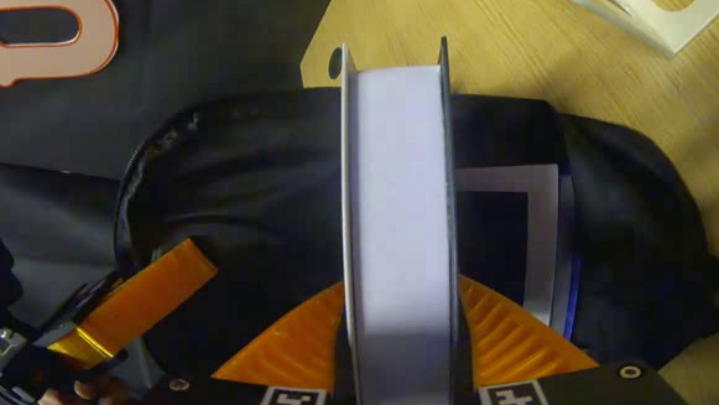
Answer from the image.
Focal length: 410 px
closest to lens, the book at [400, 224] or the open schoolbag at [635, 235]:
The book.
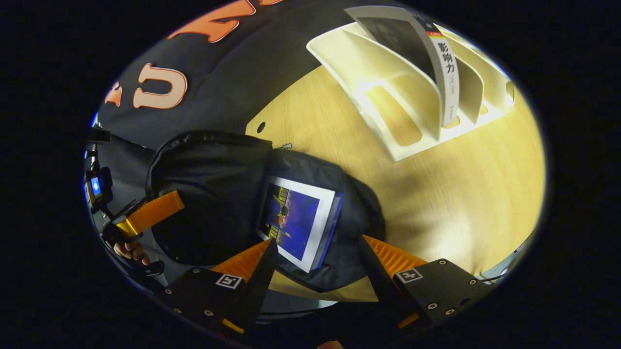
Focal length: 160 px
closest to lens, the blue-covered book at [298, 220] or the bag at [213, 189]:
The bag.
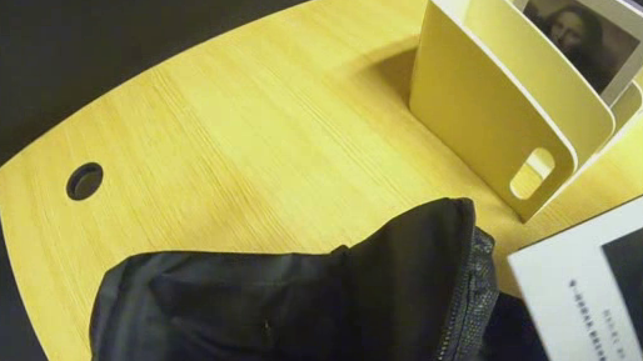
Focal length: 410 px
closest to lens, the wooden table at [202, 129] or the black schoolbag at [227, 330]:
The black schoolbag.
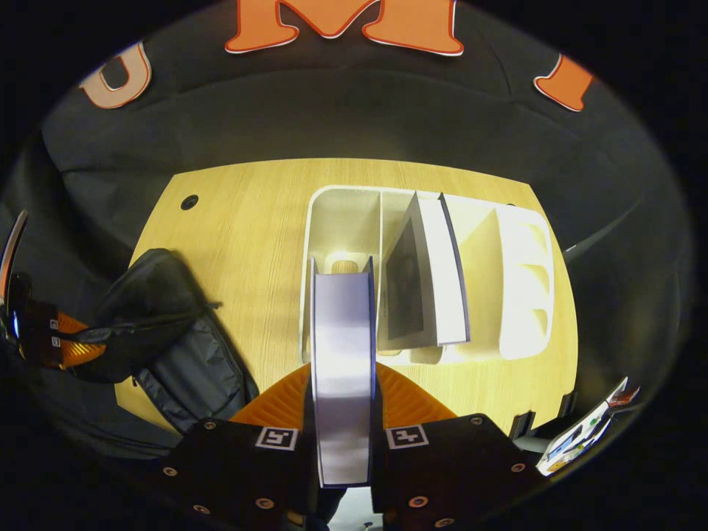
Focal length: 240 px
closest to lens, the book at [341, 354] or the cream bookshelf at [526, 279]:
The book.
